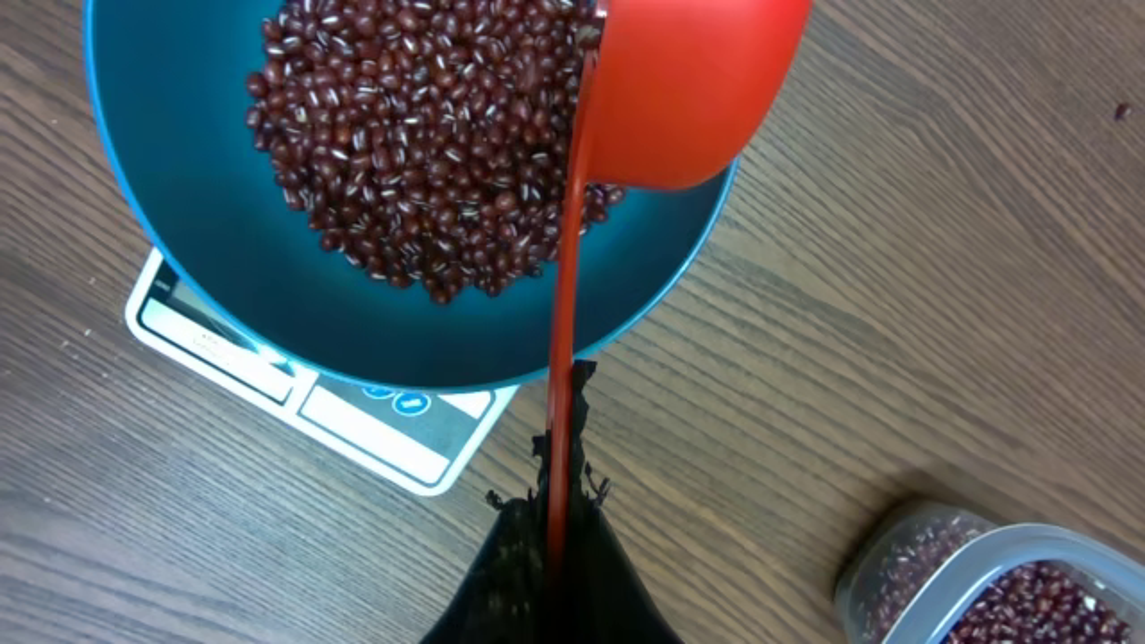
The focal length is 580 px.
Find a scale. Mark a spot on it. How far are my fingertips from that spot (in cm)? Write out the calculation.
Where the fingertips would meet: at (566, 532), depth ≈ 9.5 cm
Scale: at (412, 435), depth ≈ 24.9 cm
Forward = object depth − fingertip depth = 24.9 − 9.5 = 15.4 cm
Right of the fingertips ≈ -6.7 cm
Down from the fingertips ≈ 1.5 cm
Straight-line distance = √(forward² + right² + down²) = √(15.4² + (-6.7)² + 1.5²) = 16.9 cm
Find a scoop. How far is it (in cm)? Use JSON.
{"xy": [686, 70], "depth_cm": 10.3}
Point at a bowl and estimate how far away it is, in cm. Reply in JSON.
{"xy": [172, 50], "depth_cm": 16.0}
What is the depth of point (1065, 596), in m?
0.284
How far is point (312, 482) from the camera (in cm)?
26.7
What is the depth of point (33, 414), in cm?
25.2
